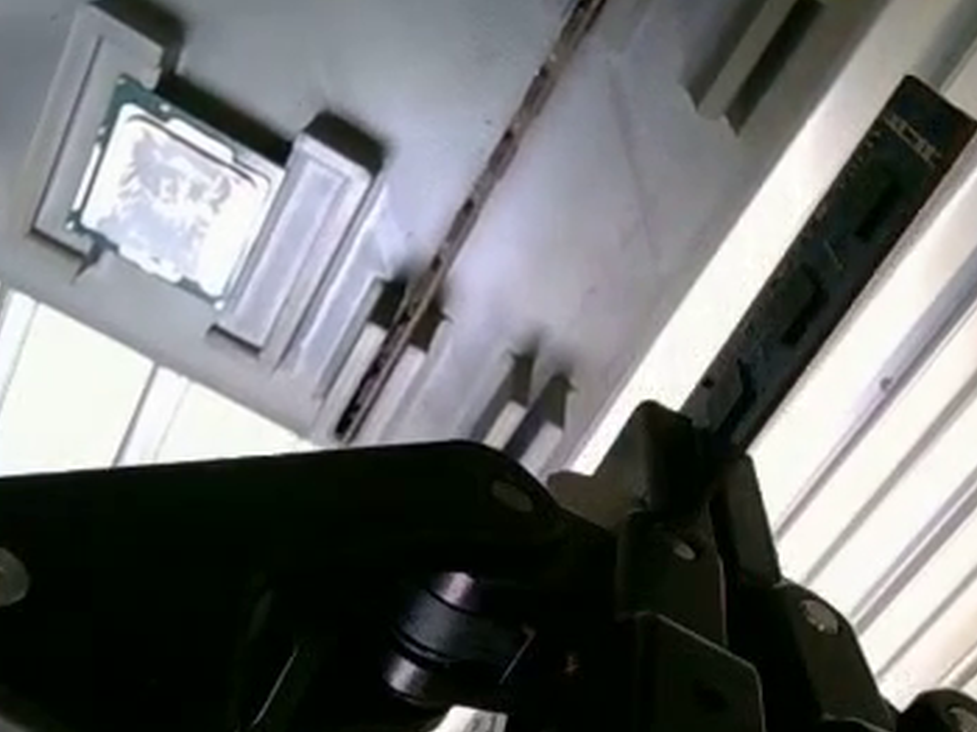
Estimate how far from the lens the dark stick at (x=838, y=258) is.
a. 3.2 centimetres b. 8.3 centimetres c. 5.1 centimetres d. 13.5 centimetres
d
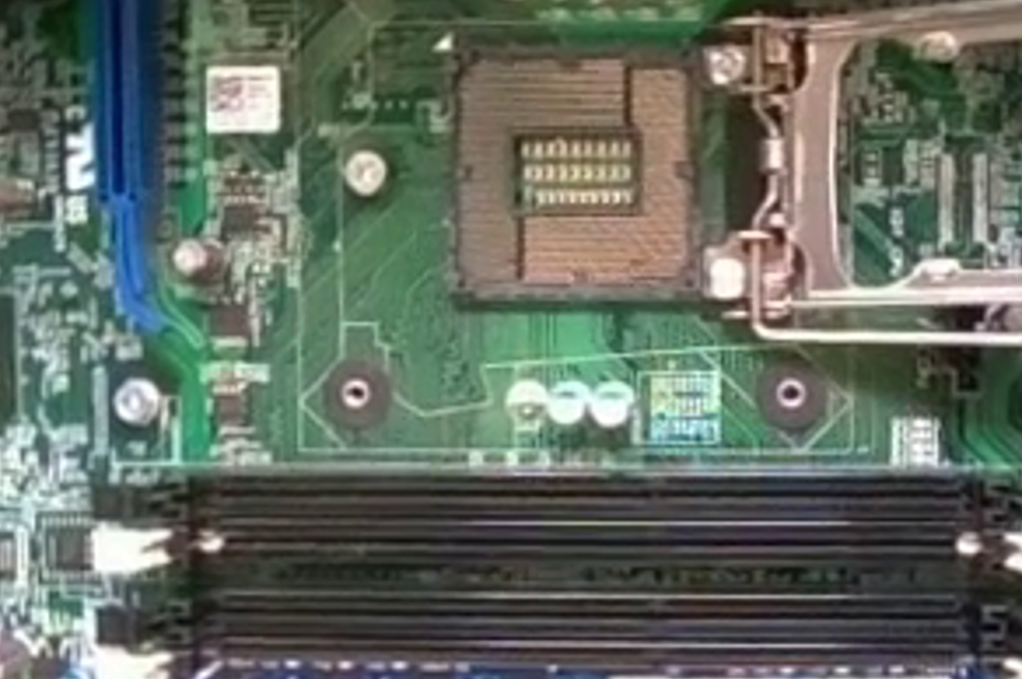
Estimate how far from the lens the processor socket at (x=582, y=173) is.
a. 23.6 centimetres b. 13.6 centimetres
a
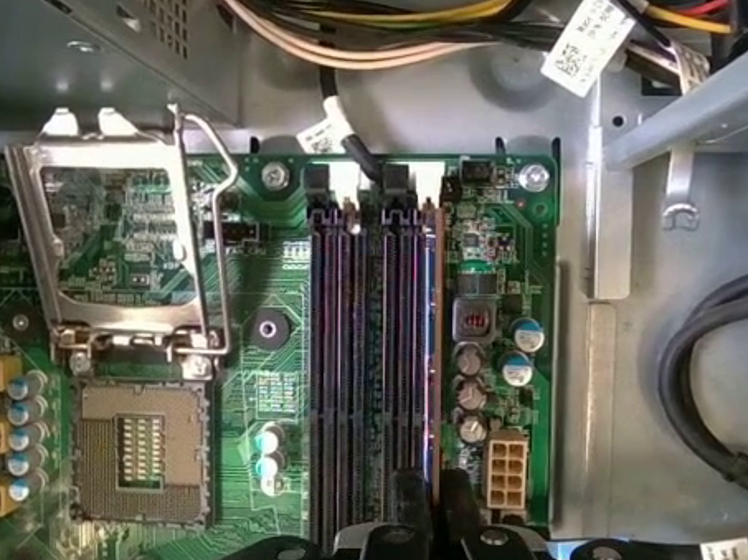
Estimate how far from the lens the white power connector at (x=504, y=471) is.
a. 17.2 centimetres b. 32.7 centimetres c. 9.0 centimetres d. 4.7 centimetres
a
